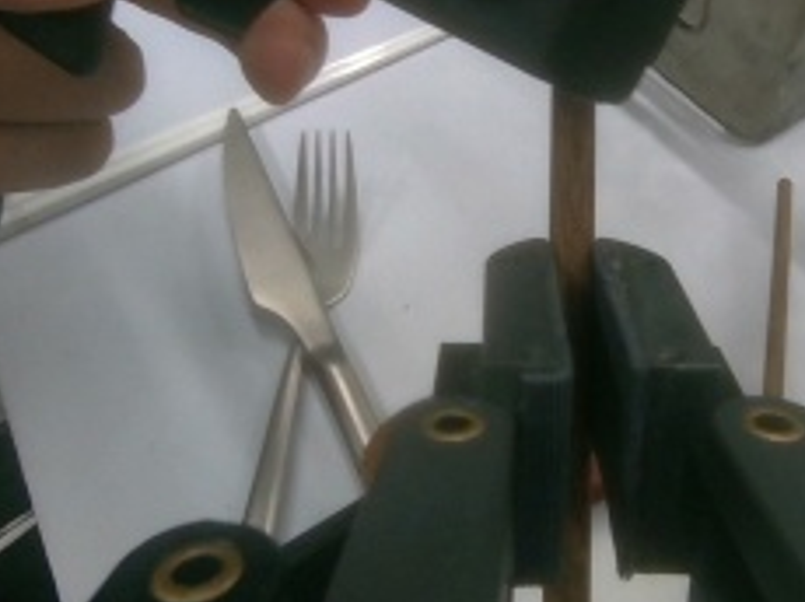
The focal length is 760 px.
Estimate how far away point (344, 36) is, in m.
0.337
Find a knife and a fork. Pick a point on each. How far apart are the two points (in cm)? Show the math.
Knife: at (271, 250), depth ≈ 26.2 cm
Fork: at (327, 194), depth ≈ 28.2 cm
Offset in the image plane ≈ 2.5 cm
Depth offset = 28.2 − 26.2 = 2.0 cm
Total distance = √(offset in the image plane² + depth offset²) = √(2.5² + 2.0²) = 3.2 cm
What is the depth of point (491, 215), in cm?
27.4
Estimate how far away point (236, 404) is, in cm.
23.5
